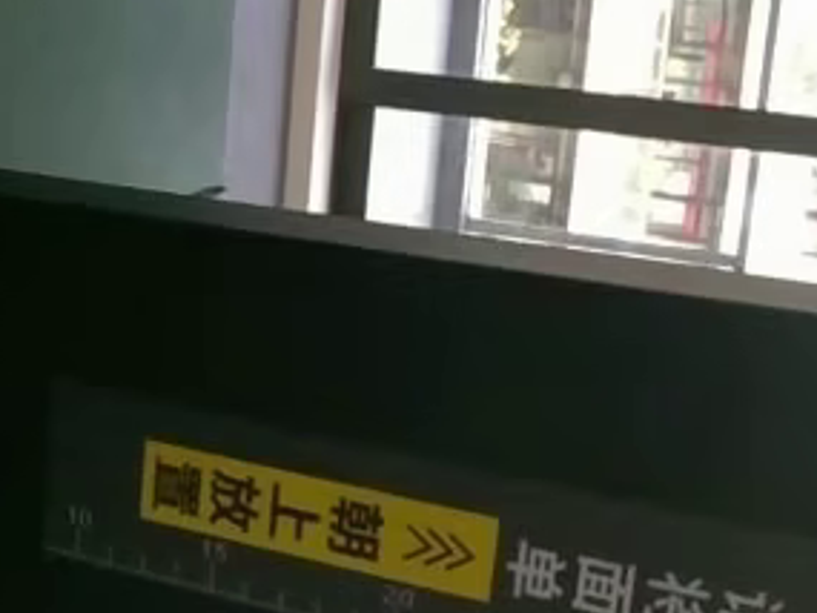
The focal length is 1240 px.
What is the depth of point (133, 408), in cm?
31.4
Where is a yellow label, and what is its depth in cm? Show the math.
Pixel: (351, 528)
Opposite edges: (141, 479), (495, 562)
Apparent size = √((495 - 141)² + (562 - 479)²) = 364 px
True size ≈ 9.2 cm
Distance from the camera = focal length · true size / apparent size = 1240 · 9.2 / 364 = 31.3 cm
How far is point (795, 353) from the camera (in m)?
0.257
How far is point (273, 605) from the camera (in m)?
0.305
